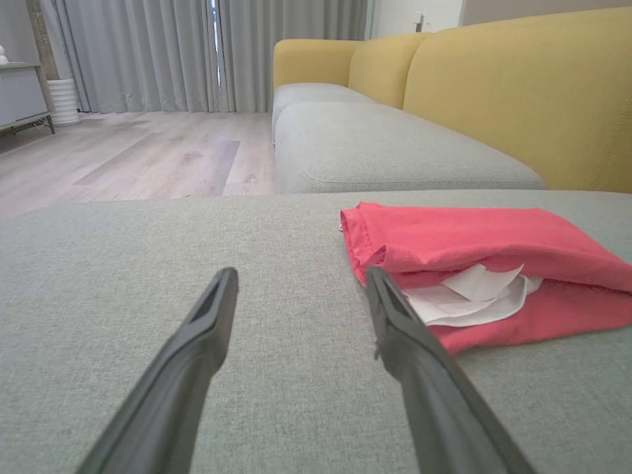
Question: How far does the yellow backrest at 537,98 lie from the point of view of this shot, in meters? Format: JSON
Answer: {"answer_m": 0.79}

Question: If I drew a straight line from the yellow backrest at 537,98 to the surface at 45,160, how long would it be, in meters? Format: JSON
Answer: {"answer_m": 2.33}

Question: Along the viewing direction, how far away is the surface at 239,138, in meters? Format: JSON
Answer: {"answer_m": 2.37}

